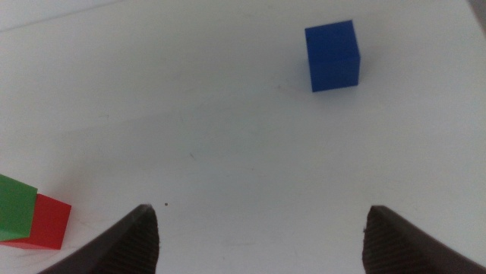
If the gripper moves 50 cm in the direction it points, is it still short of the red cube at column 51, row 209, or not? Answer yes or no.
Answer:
no
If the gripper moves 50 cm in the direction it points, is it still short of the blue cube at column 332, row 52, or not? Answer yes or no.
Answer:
no
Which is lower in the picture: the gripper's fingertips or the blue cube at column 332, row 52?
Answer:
the gripper's fingertips
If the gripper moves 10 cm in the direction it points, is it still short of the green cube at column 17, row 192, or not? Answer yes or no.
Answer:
yes
